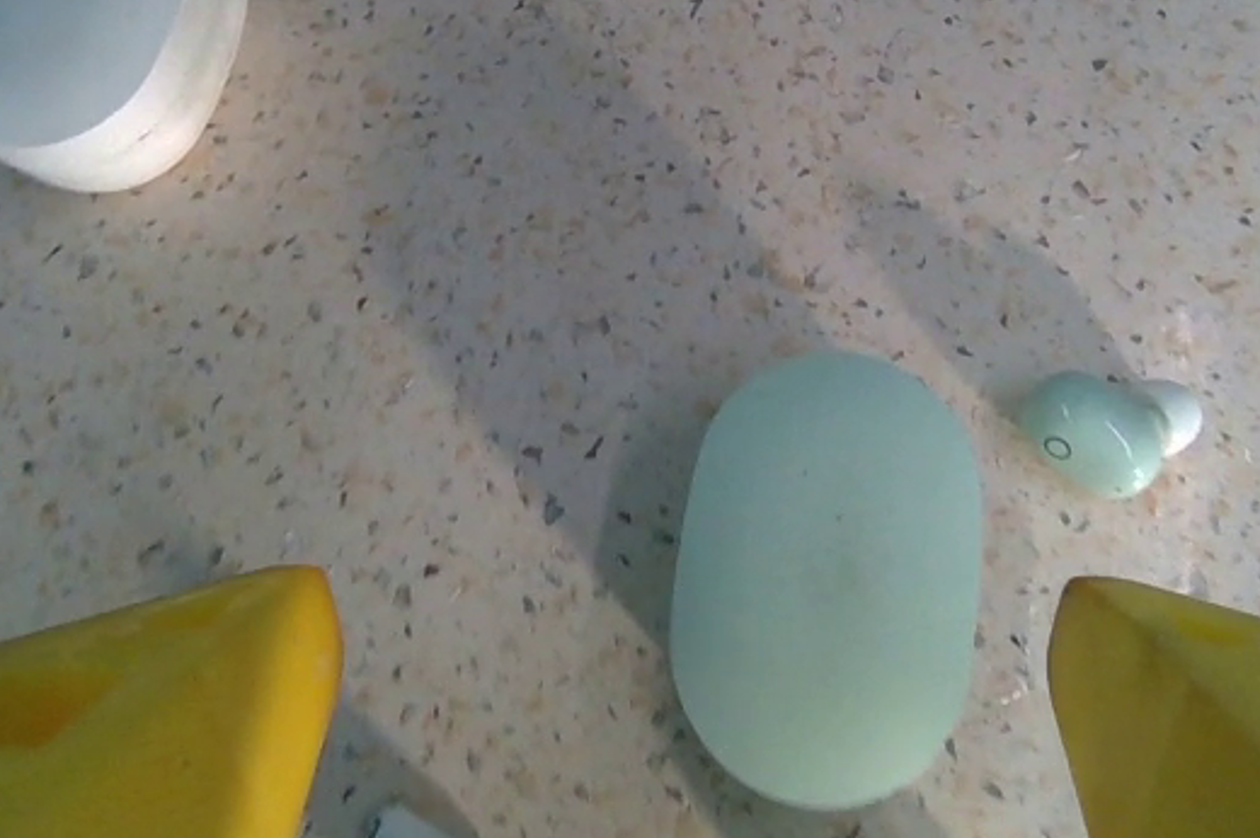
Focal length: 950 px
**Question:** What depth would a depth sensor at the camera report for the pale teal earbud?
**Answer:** 14.0 centimeters

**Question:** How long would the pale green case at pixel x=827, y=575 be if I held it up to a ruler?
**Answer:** 5.8 centimeters

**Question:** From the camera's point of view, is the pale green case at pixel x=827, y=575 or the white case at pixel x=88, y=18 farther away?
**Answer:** the white case

